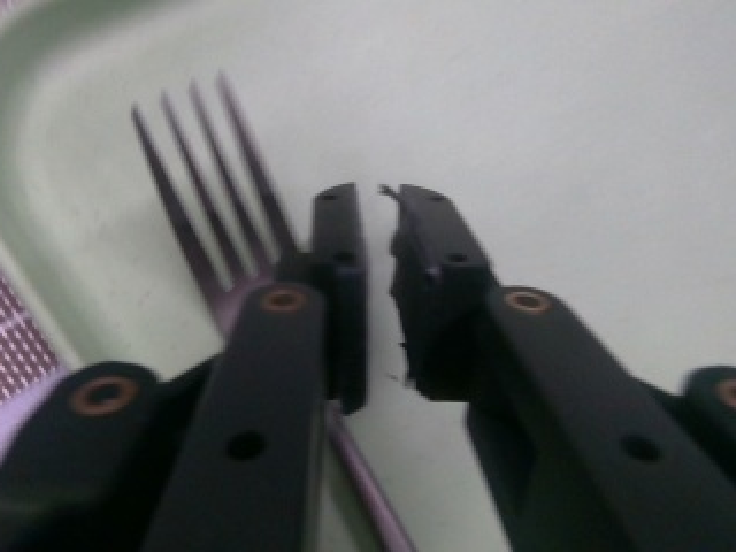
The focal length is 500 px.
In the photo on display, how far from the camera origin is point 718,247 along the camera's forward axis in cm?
15.5

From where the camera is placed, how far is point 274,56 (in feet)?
0.39

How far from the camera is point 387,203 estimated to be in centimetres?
12.5

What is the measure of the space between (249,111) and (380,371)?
0.07 m

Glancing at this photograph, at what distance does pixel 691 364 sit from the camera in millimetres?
148

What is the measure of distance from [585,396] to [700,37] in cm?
15.5

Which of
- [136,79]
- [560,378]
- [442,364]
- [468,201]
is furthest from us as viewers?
[468,201]

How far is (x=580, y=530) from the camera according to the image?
0.05 m

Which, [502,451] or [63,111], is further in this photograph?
[63,111]

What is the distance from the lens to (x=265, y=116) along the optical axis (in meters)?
0.12

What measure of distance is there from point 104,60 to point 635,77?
146 millimetres

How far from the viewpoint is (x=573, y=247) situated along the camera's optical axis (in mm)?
140

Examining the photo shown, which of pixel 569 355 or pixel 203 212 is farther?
pixel 203 212

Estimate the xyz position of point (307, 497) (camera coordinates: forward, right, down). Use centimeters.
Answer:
(4.7, -0.6, 2.1)

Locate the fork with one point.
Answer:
(254,286)

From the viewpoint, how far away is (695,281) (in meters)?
0.15

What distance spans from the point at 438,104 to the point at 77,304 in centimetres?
9.9

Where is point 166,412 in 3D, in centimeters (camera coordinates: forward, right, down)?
(6.2, -2.6, 1.7)
